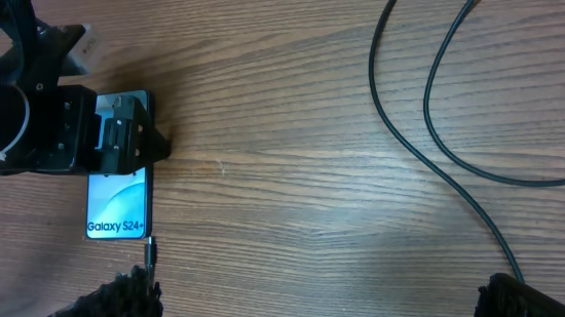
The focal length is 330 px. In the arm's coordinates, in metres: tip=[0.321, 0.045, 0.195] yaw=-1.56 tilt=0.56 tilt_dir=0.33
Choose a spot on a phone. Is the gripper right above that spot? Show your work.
Phone: at (119, 193)
Where the gripper would land: (371, 229)
Gap right in the image ≈ -0.257 m
Gap up in the image ≈ 0.031 m
Image right, in the arm's axes = (cos(yaw), sin(yaw)) = (cos(-1.56), sin(-1.56)) = (0.011, -1.000)
Image up, in the arm's axes = (-sin(yaw), cos(yaw)) = (1.000, 0.011)
Move = gap right × image right + gap up × image up = -0.257 × (0.011, -1.000) + 0.031 × (1.000, 0.011) = (0.028, 0.257) m
New position = tip + move = (0.321, 0.045) + (0.028, 0.257) = (0.349, 0.302) m
Length of the move = √(0.028² + 0.257²) = 0.259 m
Lined up (within 0.02 m)? 0.259 ≥ 0.02, so no
